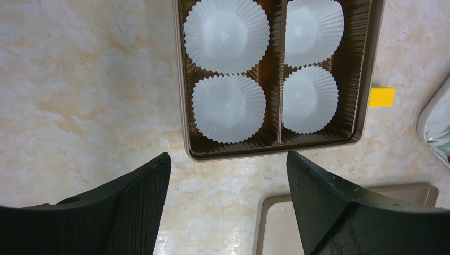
Would the leaf-print tray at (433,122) remain out ahead of the end effector after it moves 9 centimeters forward? Answer yes or no.
yes

How far is the brown box at (349,65) beyond where the jaws currently end, along the gripper axis in centimeters? Digits only.
14.0

How far left/right must the TCP travel to sit in line with the brown box at (349,65) in centimeters? Digits only. Count right as positive.
+13.7

Which way, and how far, should the hand shift sideways to be centered on the leaf-print tray in centimeters? Digits only. Positive means right.
+32.3

